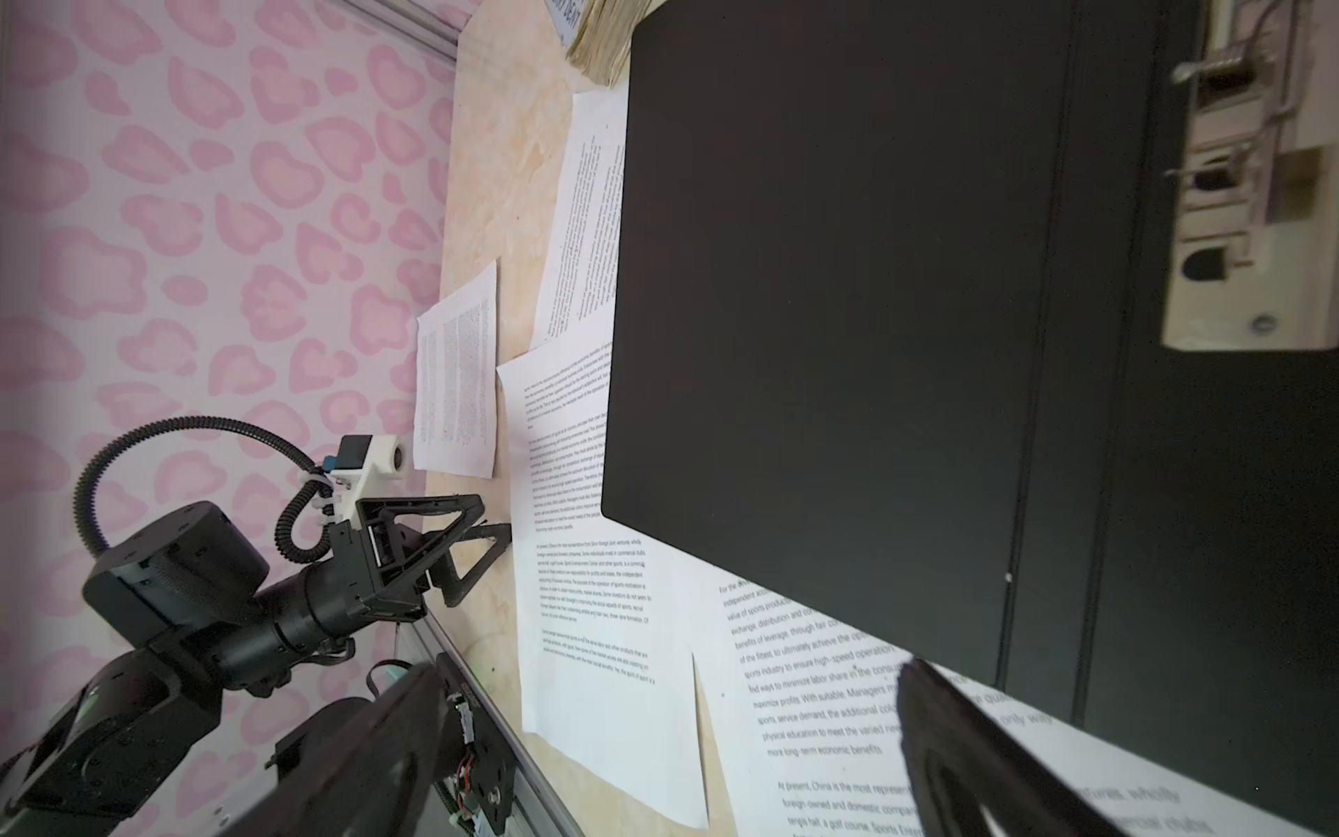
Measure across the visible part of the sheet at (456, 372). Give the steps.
True span ≈ 20.6 cm
Endpoints: (453, 473), (460, 289)
Span in pixels = √((460 − 453)² + (473 − 289)²) = 184 px
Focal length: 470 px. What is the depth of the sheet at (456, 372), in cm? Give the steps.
Depth = focal length × true span ÷ span in pixels = 470 × 20.6 ÷ 184 = 52.6 cm
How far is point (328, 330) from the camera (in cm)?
63.2
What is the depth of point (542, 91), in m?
0.42
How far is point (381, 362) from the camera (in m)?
0.68
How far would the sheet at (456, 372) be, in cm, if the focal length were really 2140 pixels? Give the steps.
Depth = focal length × true span ÷ span in pixels = 2140 × 20.6 ÷ 184 = 239.6 cm
